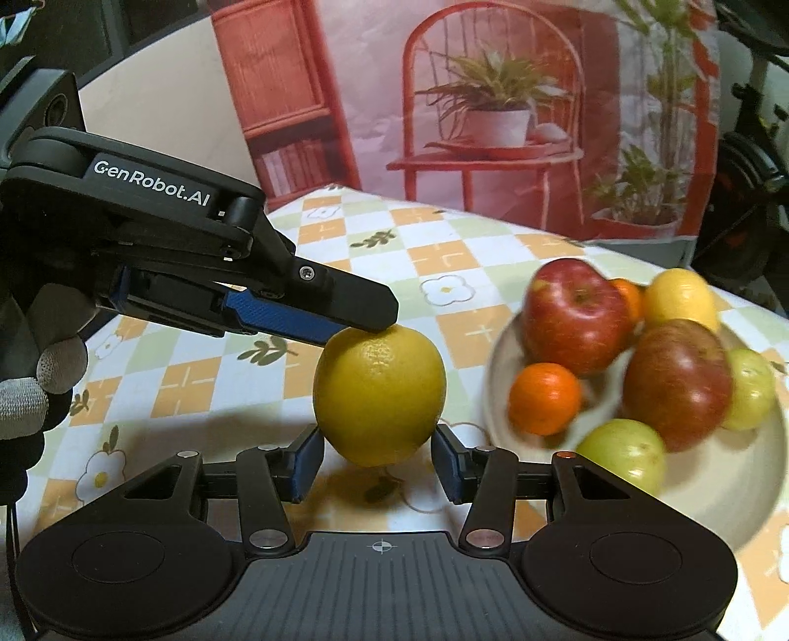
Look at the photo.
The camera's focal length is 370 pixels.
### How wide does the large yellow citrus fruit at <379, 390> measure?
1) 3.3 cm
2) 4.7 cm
2)

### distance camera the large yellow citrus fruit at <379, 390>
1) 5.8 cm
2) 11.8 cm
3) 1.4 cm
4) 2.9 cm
2)

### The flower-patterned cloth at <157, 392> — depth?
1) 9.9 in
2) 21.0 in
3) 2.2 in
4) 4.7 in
1)

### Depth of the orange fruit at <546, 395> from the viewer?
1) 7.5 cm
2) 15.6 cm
2)

